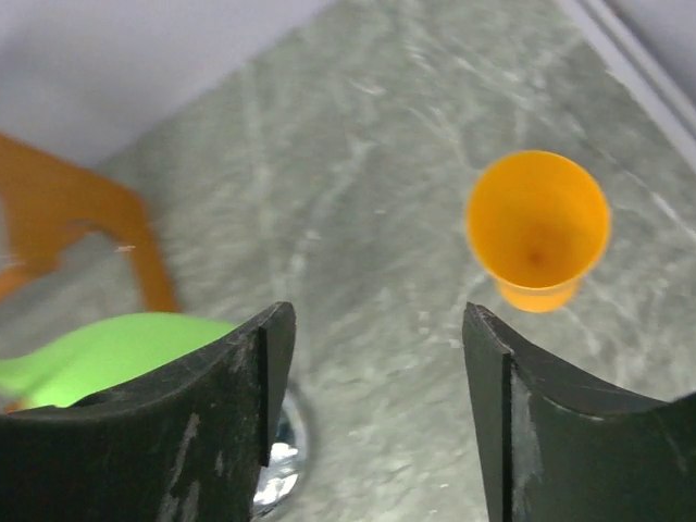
[request] Which is further off, the surface at <165, 346> or the surface at <369, 159>?
[reply] The surface at <369, 159>.
[request] Which is further off, the surface at <126, 204> or the surface at <389, 164>?
[reply] The surface at <126, 204>.
[request] Which is further off, the surface at <695, 324> or the surface at <112, 67>?
[reply] The surface at <112, 67>.
[request] Depth reading at the surface at <264, 124>?
[reply] Around 56.7 centimeters.
[request] Could you work out the distance between the surface at <165, 346> and the surface at <389, 164>?
[reply] Around 31.2 centimeters.
